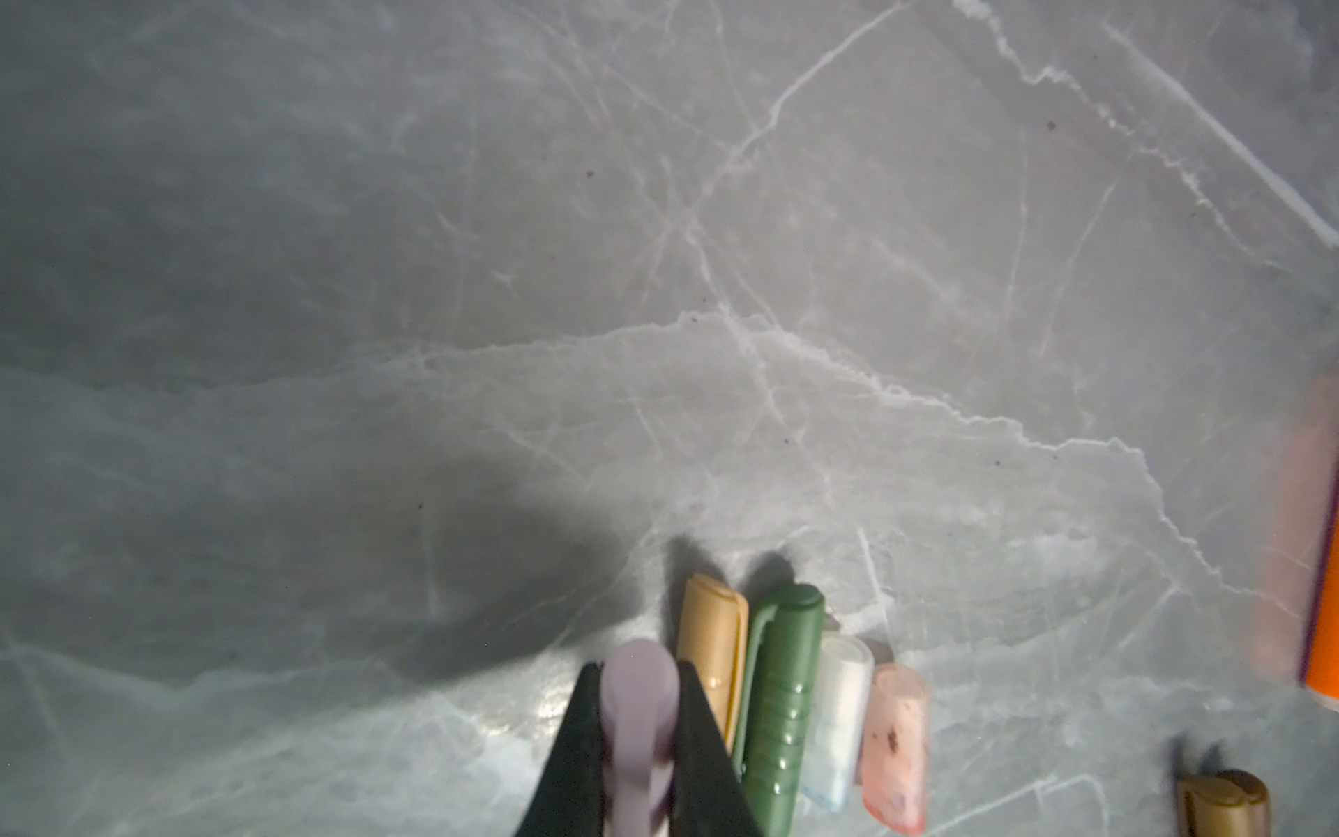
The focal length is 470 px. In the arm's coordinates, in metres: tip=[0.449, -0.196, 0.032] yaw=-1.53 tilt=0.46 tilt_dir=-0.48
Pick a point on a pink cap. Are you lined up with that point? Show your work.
Pink cap: pixel (634, 722)
Spot straight below the gripper: (638, 694)
Error right in the picture ≈ -0.006 m
Error up in the picture ≈ 0.009 m, after correcting for the viewing angle (in raw pixels, the point is below the landing spot)
Picture right, in the arm's axes = (cos(yaw), sin(yaw)) = (cos(-1.53), sin(-1.53)) = (0.041, -0.999)
Picture up, in the arm's axes = (-sin(yaw), cos(yaw)) = (0.999, 0.041)
Move = error right × picture right + error up × picture up = -0.006 × (0.041, -0.999) + 0.009 × (0.999, 0.041) = (0.009, 0.006) m
Goal = tip + move = (0.449, -0.196) + (0.009, 0.006) = (0.458, -0.190) m
Distance to move = √(0.009² + 0.006²) = 0.011 m
Lined up (within 0.02 m)? 0.011 < 0.02, so yes
